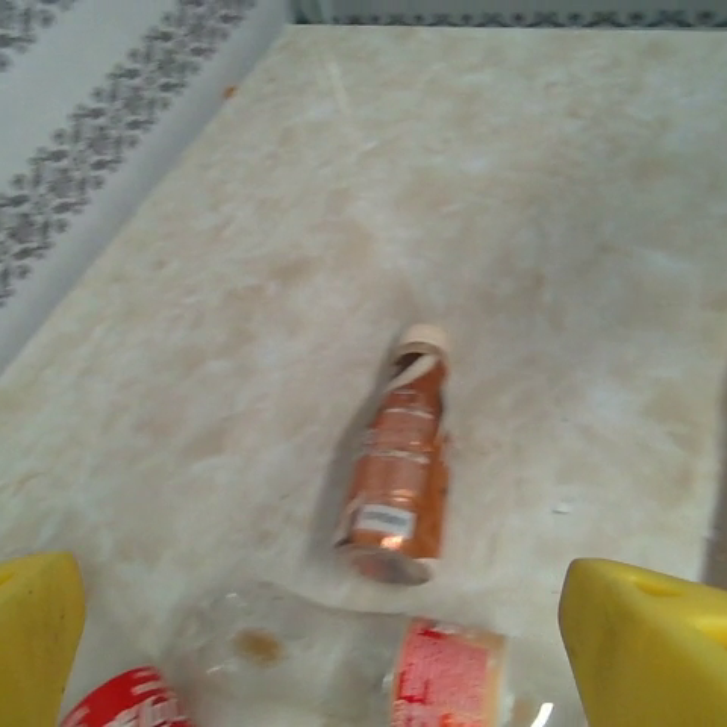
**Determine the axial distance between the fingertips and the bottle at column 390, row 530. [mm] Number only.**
165

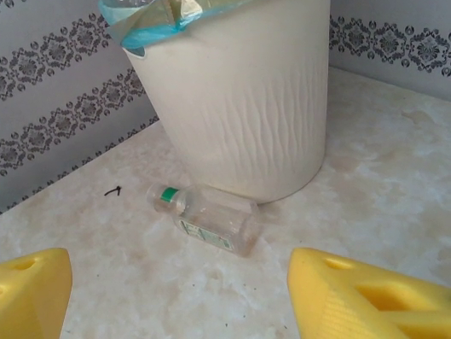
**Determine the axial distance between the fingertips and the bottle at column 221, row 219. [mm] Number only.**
251

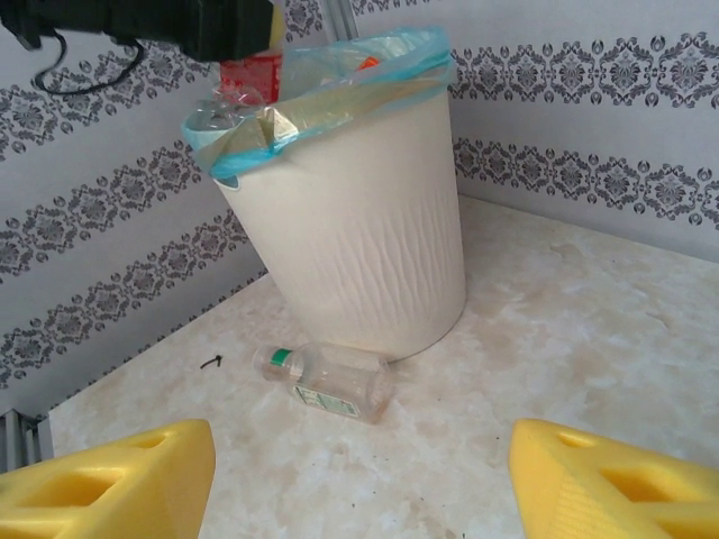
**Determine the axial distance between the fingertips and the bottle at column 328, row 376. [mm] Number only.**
299

